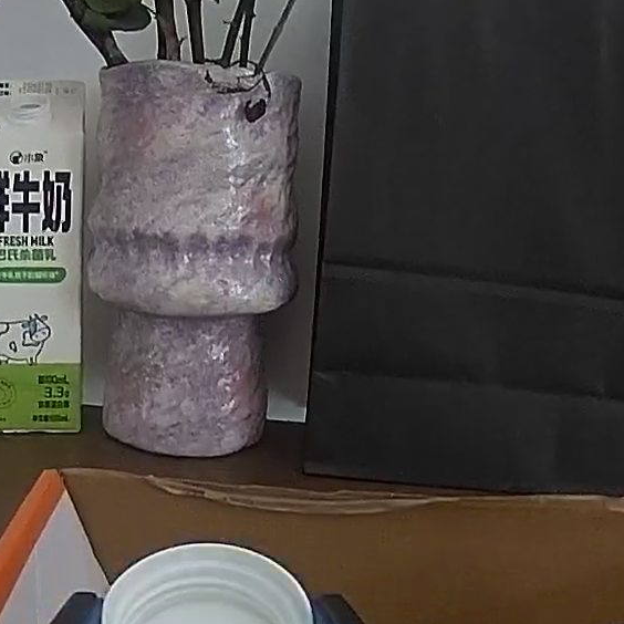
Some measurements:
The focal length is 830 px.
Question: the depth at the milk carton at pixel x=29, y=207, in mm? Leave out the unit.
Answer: 508

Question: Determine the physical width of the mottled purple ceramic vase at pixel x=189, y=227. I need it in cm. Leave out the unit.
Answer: 12.5

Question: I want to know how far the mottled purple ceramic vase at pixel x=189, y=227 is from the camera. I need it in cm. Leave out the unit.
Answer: 46.8

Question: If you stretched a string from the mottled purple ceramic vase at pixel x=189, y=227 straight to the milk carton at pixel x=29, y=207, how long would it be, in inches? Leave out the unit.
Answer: 4.5

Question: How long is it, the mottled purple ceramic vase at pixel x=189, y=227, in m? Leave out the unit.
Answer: 0.240

